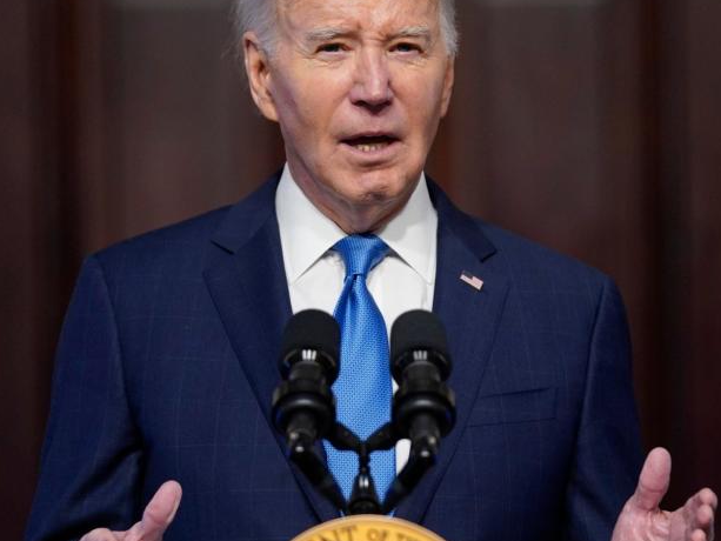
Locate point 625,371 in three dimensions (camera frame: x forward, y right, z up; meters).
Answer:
(4.63, 0.32, -0.12)

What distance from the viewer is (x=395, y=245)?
447 cm

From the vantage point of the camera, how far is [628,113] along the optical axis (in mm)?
9354

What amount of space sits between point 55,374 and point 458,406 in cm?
52

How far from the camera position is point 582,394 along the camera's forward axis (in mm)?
4456

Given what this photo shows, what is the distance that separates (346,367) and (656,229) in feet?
16.8

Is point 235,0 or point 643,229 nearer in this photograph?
point 235,0

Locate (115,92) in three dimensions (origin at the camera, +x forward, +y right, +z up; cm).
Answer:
(927, -60, 43)

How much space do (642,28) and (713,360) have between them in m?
0.88

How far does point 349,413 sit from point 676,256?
504 cm

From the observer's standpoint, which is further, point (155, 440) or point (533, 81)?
point (533, 81)

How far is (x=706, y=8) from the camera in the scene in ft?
30.3

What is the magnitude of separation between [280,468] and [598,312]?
2.09 feet

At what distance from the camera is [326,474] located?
3.35 metres

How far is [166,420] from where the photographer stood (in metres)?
4.24

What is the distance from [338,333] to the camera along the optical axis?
3491 millimetres

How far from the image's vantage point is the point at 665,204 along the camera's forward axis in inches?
364

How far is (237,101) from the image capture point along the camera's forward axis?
9.28 m

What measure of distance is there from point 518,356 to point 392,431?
1.04 metres

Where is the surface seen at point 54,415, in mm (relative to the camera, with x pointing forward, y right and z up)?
(4356, -351, -167)

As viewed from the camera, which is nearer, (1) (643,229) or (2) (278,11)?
(2) (278,11)
